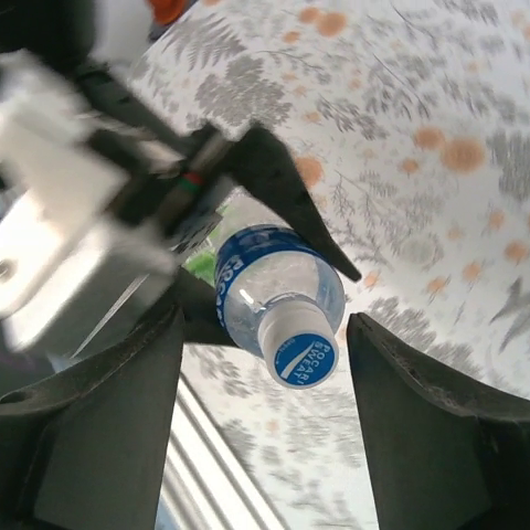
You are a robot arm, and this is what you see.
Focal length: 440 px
so where's the bottle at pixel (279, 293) relative to the camera? x, y, z please, in metres, axes x right, y up, z backward.
(0.004, -0.013, -0.194)

how far is the blue logo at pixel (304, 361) from the camera along each axis (x right, y up, z backward)? give three numbers in metres.
(0.013, -0.038, -0.170)

